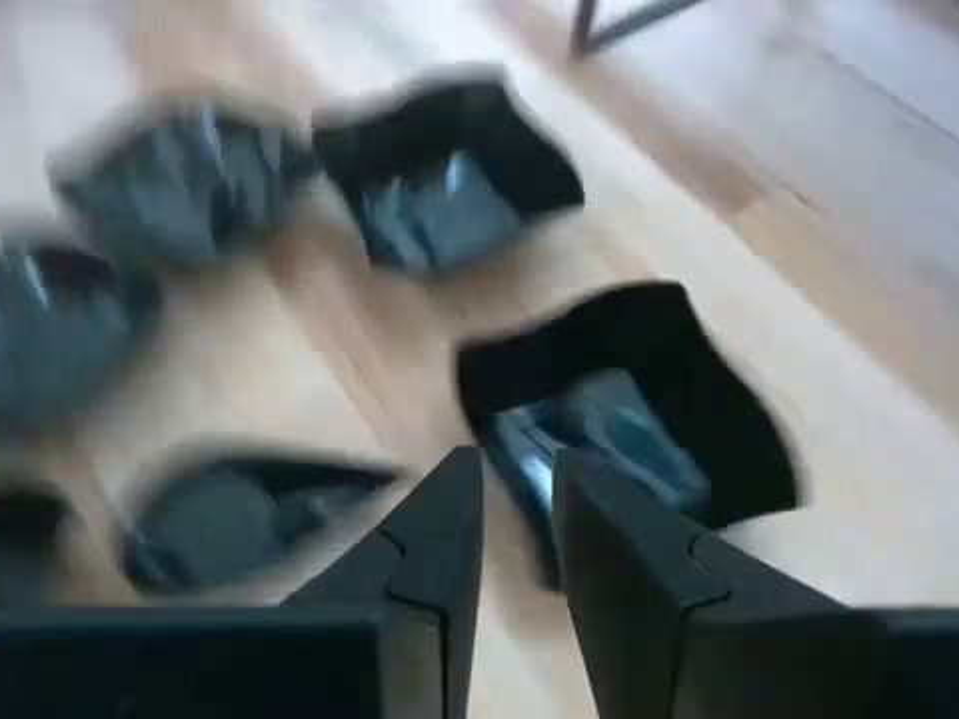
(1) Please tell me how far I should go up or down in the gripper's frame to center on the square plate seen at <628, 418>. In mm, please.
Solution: 36 mm down
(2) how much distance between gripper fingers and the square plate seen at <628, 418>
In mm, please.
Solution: Roughly 110 mm
